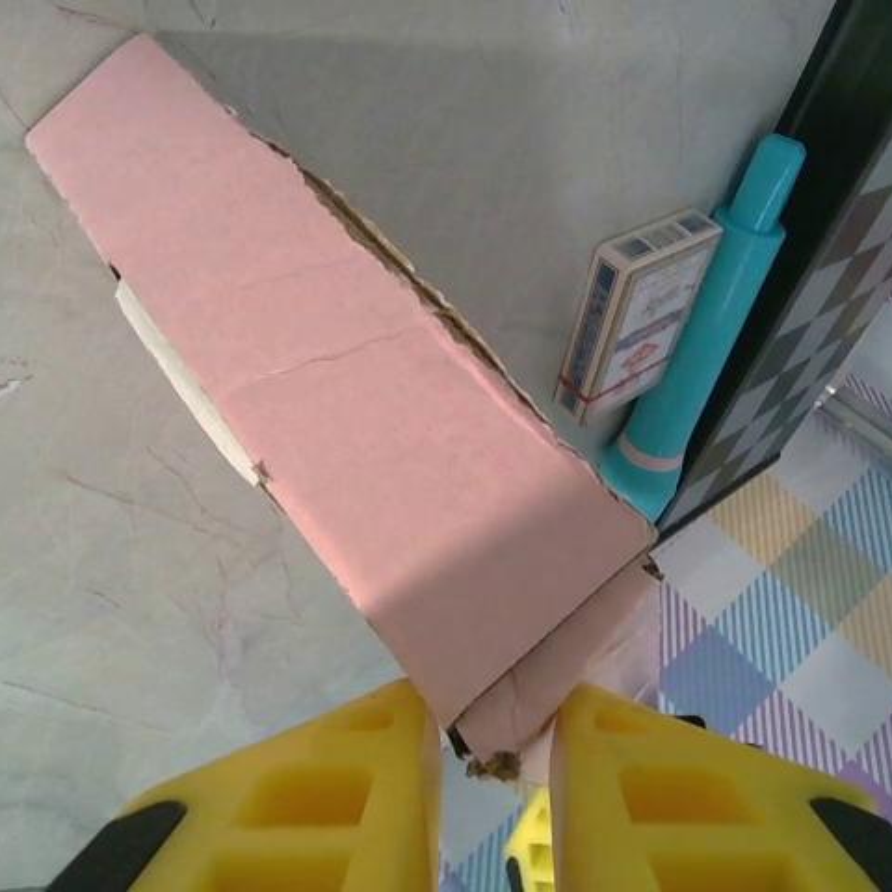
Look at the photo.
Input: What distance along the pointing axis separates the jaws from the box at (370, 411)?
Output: 1.5 cm
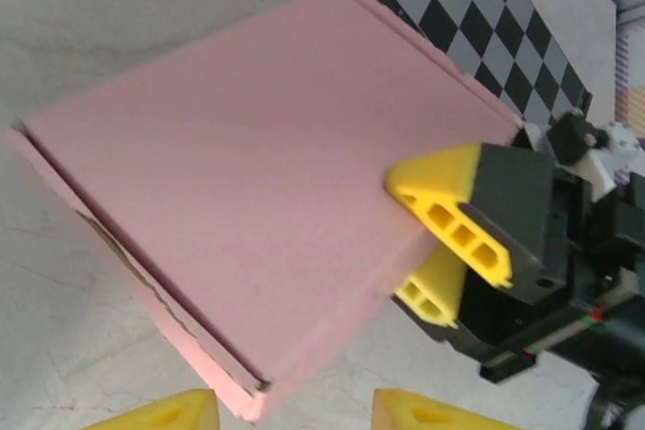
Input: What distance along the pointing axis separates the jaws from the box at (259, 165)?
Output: 12.7 cm
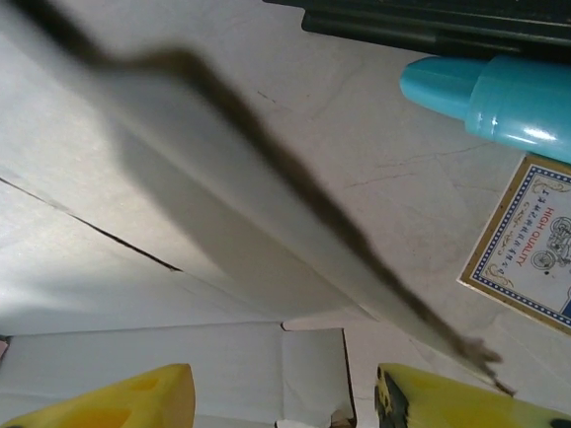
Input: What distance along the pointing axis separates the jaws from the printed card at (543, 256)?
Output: 6.4 cm
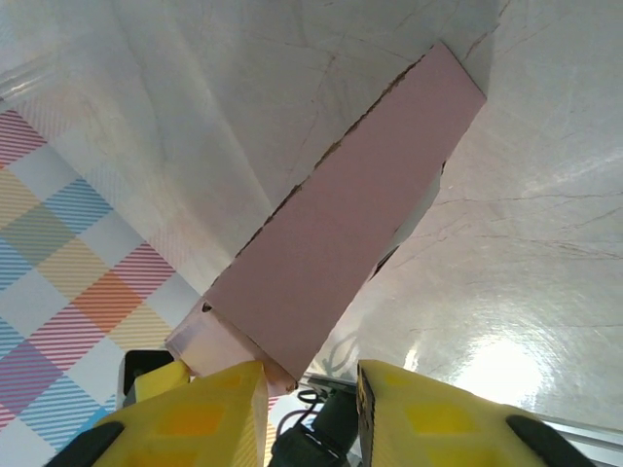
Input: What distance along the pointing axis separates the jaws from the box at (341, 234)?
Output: 2.7 cm
